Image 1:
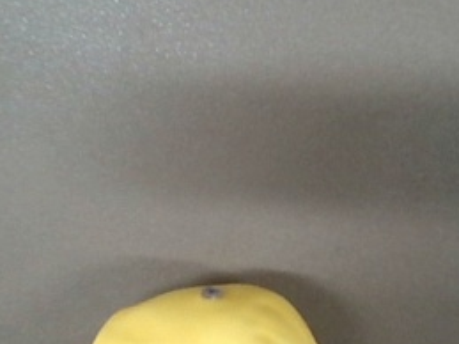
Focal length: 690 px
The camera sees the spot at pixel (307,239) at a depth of 171 millimeters.
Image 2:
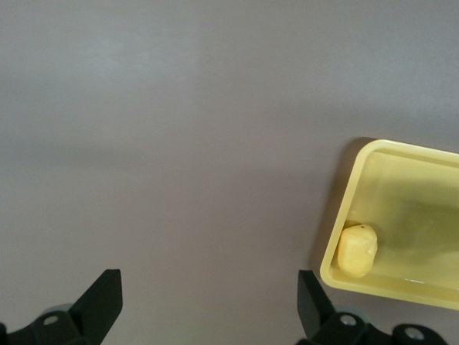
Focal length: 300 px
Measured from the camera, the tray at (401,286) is 518 millimeters away.
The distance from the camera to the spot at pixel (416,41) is 421 millimeters.
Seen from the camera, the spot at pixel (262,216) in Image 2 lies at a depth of 510 millimeters.
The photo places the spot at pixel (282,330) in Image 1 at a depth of 151 millimeters.
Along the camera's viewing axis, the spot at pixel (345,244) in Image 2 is 489 millimeters out.
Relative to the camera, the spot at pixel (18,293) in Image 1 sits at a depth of 180 millimeters.
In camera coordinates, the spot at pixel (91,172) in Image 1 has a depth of 174 millimeters.
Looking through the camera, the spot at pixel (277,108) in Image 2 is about 459 millimeters away.
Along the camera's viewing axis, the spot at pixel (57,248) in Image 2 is 556 millimeters out.
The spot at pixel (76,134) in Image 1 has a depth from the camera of 173 millimeters.
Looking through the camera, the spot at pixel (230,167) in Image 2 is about 489 millimeters away.
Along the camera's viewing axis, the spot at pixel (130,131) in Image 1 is 172 millimeters out.
